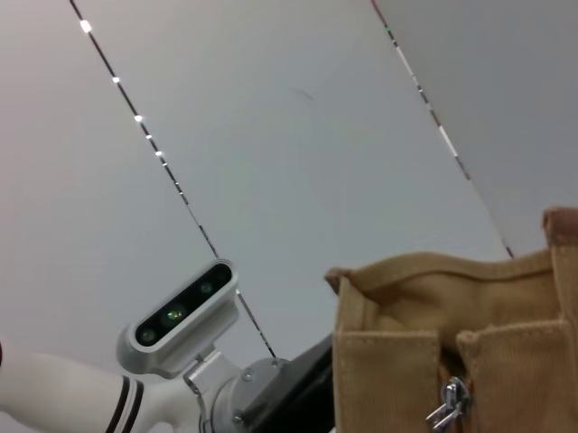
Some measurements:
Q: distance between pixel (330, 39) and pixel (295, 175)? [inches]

About 8.7 inches

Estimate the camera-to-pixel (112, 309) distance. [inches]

About 29.6 inches

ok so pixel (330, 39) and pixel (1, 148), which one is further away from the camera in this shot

Pixel (330, 39)

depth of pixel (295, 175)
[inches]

About 32.5 inches

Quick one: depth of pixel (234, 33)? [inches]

About 32.3 inches

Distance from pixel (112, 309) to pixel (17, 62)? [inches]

About 14.2 inches

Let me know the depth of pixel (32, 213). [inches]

About 29.1 inches

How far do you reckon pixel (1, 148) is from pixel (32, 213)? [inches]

About 3.8 inches

